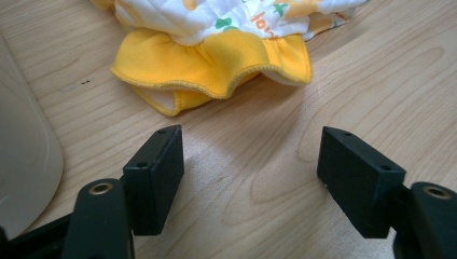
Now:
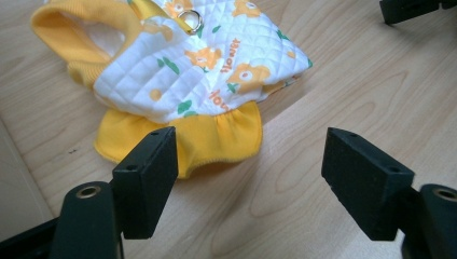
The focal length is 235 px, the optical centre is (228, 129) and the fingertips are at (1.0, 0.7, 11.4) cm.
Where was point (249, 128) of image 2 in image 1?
[296, 62]
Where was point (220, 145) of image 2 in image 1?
[268, 60]
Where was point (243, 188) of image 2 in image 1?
[287, 129]
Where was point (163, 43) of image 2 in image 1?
out of view
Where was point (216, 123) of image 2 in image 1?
[261, 42]
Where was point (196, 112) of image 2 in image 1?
[238, 28]
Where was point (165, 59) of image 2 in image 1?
out of view
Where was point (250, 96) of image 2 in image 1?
[297, 27]
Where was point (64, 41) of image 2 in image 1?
out of view
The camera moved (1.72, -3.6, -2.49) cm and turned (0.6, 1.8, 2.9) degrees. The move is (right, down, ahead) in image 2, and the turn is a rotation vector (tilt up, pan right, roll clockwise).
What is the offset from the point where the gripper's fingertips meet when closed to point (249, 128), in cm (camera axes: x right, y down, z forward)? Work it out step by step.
Same point in image 1: (296, 62)
Lens distortion: small
Without the rotation = (296, 62) rotated by (-0.6, -1.8, -2.9) degrees = (285, 62)
Parallax in y = 62 - 128 = -66 px
Pixels from centre = 62 - 129 = -67 px
Depth = (focal length * move down - pixels from centre * move ahead) / parallax = (235 * (-3.6) - (-67) * (-2.49)) / (-66) = (-846 - 166.83) / (-66) = -1012.83 / (-66) = 15.3 cm
Right of the camera = (x - centre x) * depth / focal length = (249 - 228) * 15.3 / 235 = 1.4 cm
Down from the camera = (y - centre y) * depth / focal length = (128 - 129) * 15.3 / 235 = -0.1 cm
Offset = (right, down, depth) - fingertips = (1.4, -0.1, 15.3) - (1.0, 0.7, 11.4) = (0.4, -0.8, 3.9) cm
Between the fingers? no
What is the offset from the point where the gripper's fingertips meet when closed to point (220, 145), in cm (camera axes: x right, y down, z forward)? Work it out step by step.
Same point in image 1: (268, 60)
Lens distortion: small
Without the rotation = (268, 60) rotated by (-0.6, -1.8, -2.9) degrees = (257, 61)
Parallax in y = 61 - 145 = -84 px
Pixels from centre = 61 - 129 = -68 px
Depth = (focal length * move down - pixels from centre * move ahead) / parallax = (235 * (-3.6) - (-68) * (-2.49)) / (-84) = (-846 - 169.32) / (-84) = -1015.32 / (-84) = 12.1 cm
Right of the camera = (x - centre x) * depth / focal length = (220 - 228) * 12.1 / 235 = -0.4 cm
Down from the camera = (y - centre y) * depth / focal length = (145 - 129) * 12.1 / 235 = 0.8 cm
Offset = (right, down, depth) - fingertips = (-0.4, 0.8, 12.1) - (1.0, 0.7, 11.4) = (-1.4, 0.1, 0.7) cm
Between the fingers? maybe
